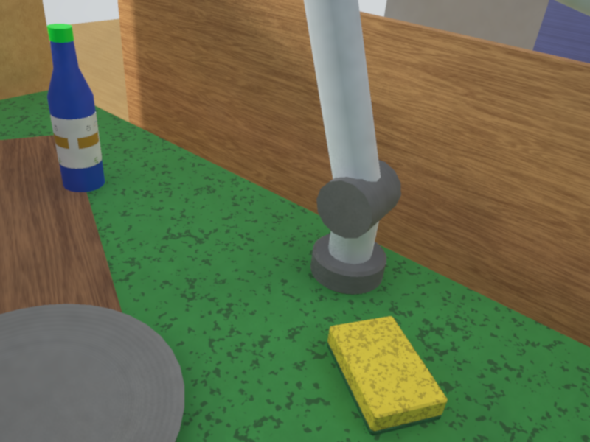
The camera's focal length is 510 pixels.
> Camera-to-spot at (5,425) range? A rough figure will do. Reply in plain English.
Along the camera's viewing axis, the spot at (5,425) is 424 millimetres out.
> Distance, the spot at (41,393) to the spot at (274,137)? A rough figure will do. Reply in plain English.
The 3D distance between the spot at (41,393) and the spot at (274,137) comes to 667 millimetres.
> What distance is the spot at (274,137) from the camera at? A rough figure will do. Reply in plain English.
The estimated depth of the spot at (274,137) from the camera is 1007 millimetres.
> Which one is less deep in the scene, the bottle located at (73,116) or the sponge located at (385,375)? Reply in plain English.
Checking the bottle located at (73,116) against the sponge located at (385,375), the one with less depth is the sponge.
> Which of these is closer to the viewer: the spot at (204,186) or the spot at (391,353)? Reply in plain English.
Between the spot at (204,186) and the spot at (391,353), the one that comes first in depth is the spot at (391,353).
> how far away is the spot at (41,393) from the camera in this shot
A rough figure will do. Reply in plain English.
The range from the camera to the spot at (41,393) is 453 millimetres.
